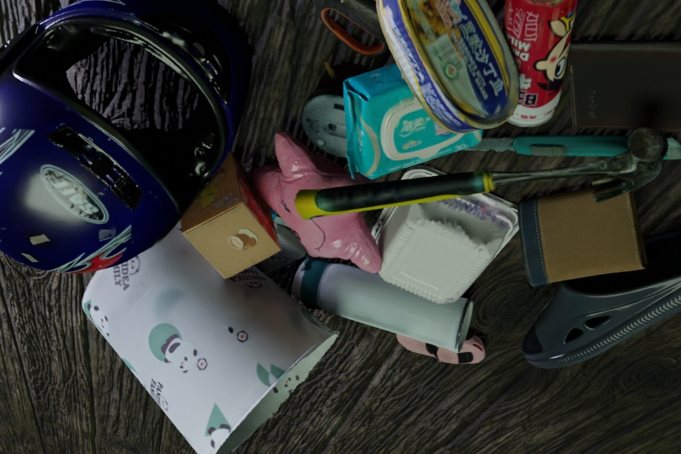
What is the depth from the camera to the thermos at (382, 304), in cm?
96.4
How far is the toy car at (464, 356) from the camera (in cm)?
103.7
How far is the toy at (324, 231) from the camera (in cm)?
86.1
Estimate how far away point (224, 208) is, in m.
0.844
